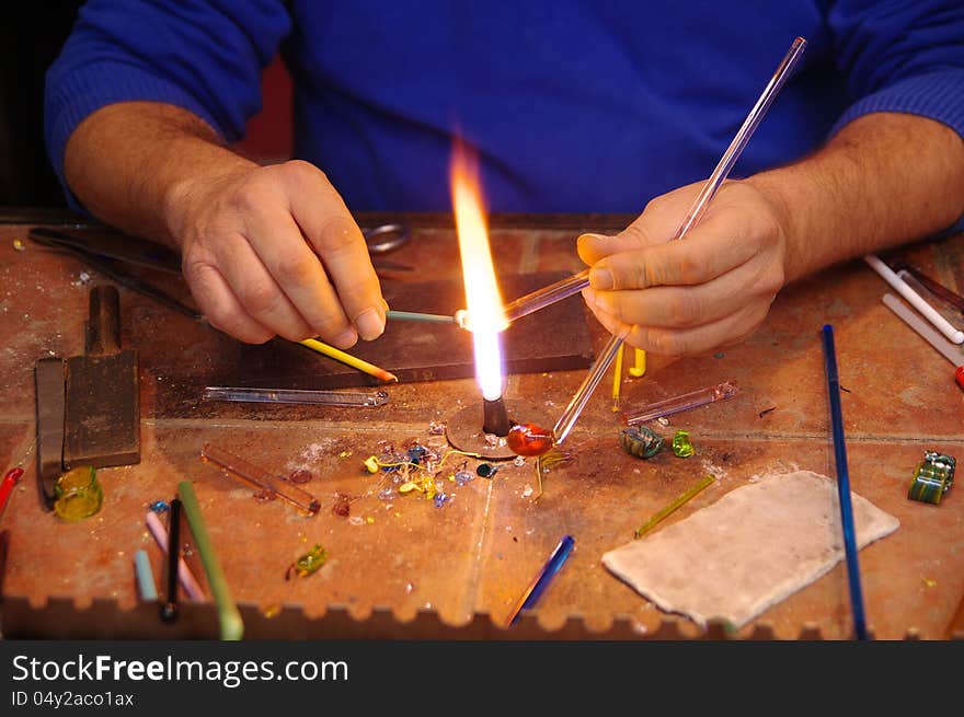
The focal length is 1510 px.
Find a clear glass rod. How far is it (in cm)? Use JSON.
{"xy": [690, 221], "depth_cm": 66.7}
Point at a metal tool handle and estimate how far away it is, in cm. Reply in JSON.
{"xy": [103, 322], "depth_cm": 75.0}
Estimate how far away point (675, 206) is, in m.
0.682
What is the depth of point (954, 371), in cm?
71.2
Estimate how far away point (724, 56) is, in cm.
84.5
